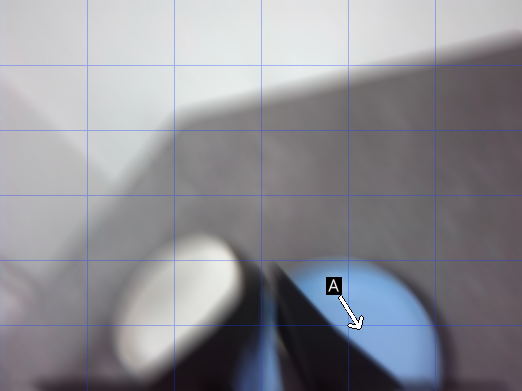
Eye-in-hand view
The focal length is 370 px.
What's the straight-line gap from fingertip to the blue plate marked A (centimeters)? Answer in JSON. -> {"answer_cm": 30}
